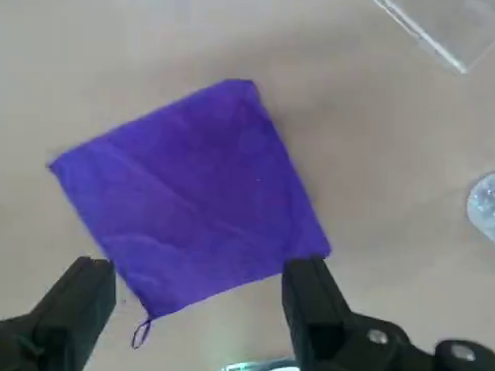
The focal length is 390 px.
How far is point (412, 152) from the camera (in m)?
0.497
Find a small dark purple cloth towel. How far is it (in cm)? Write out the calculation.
Location: (188, 193)
Endpoints: (101, 246), (290, 160)
Apparent span = sqrt((290 - 101)^2 + (246 - 160)^2) = 208 px
Actual span: about 28.7 cm
Depth = focal length * actual span / apparent span = 390 * 28.7 / 208 = 53.8 cm
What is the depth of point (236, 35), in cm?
44.6
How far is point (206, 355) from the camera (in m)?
0.624
